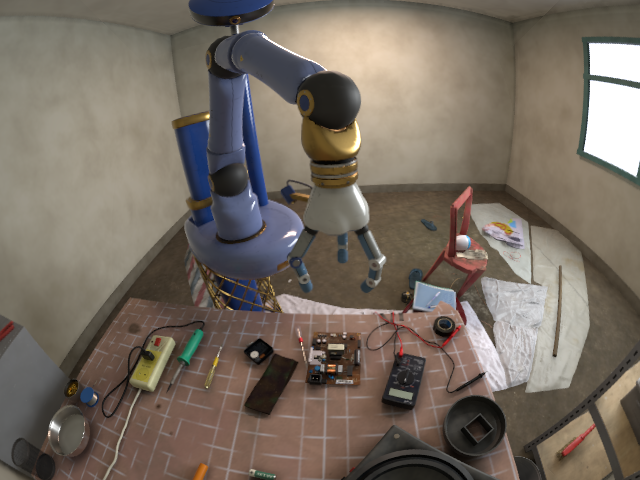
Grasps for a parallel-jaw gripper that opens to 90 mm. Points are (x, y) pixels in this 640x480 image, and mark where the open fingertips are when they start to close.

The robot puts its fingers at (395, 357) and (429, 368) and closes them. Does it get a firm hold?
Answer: No

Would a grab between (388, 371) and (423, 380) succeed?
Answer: Yes

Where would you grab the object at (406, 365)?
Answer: [[385, 374], [424, 384]]

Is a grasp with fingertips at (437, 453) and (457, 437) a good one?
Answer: Yes

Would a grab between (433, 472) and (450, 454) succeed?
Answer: No

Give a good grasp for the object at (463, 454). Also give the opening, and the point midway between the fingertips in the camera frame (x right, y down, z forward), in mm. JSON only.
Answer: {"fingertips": [[443, 457], [458, 440]], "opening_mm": 47, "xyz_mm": [244, 388, 342]}

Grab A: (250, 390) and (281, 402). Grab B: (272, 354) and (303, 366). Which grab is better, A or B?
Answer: A

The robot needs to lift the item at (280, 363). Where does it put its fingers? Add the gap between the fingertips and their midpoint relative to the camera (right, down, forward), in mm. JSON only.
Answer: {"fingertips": [[254, 378], [288, 390]], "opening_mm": 85, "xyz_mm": [-109, 321, 521]}

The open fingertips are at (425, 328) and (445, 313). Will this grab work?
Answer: No

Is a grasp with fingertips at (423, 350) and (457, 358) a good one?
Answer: No

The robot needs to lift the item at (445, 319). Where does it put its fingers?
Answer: [[433, 320], [453, 342]]

